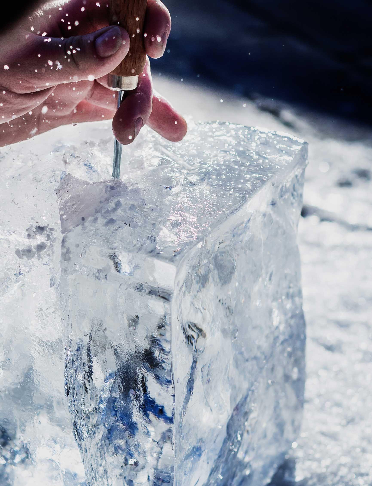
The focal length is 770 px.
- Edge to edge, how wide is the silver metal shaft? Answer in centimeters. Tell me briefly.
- Just about 0.5 centimetres.
